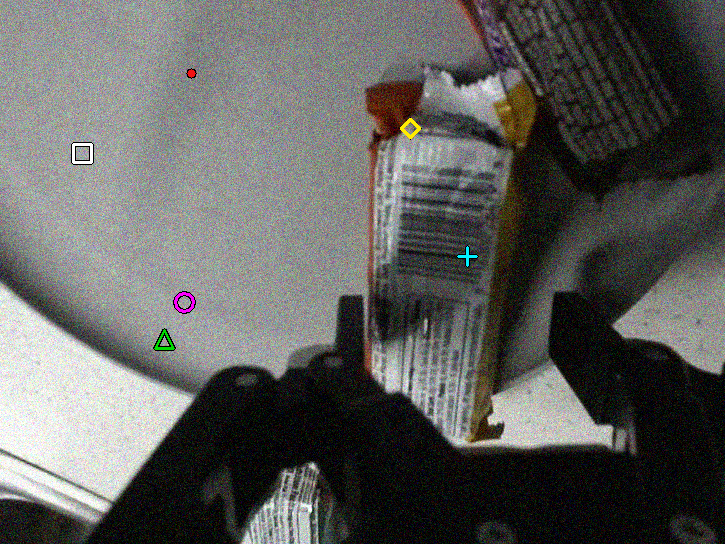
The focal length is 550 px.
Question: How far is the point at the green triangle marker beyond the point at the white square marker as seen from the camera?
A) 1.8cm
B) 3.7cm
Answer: B

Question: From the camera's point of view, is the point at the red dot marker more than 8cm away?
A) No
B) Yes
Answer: B

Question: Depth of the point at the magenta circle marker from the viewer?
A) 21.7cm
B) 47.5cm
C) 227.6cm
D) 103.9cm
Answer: A

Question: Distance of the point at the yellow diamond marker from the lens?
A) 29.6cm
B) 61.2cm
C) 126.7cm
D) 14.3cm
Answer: D

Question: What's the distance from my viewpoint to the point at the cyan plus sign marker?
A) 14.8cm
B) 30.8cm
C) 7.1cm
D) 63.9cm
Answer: A

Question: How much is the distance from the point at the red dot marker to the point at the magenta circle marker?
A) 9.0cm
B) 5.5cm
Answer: A

